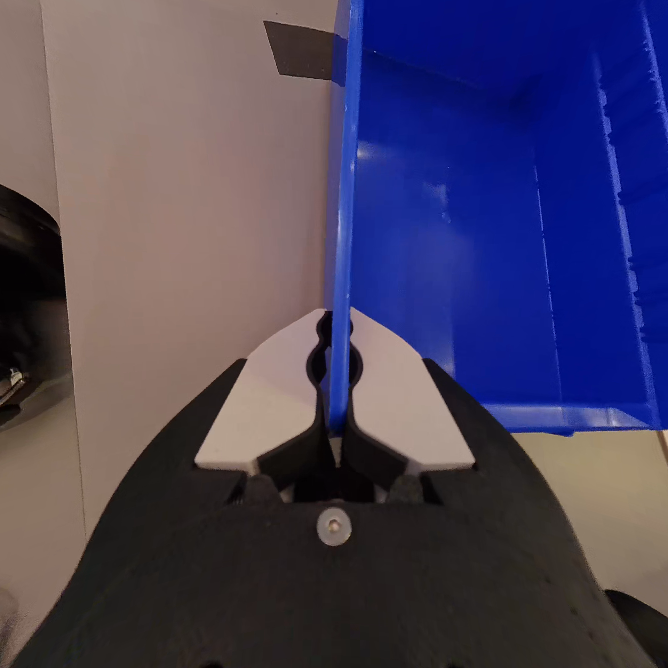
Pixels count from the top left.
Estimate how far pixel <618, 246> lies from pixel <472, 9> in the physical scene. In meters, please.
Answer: 0.194
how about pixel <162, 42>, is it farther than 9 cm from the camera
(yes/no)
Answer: yes
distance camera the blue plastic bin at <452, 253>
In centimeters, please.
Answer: 21.3
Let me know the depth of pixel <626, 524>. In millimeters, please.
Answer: 221
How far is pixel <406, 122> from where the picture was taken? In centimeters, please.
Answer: 22.2
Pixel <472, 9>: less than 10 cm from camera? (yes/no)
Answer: no
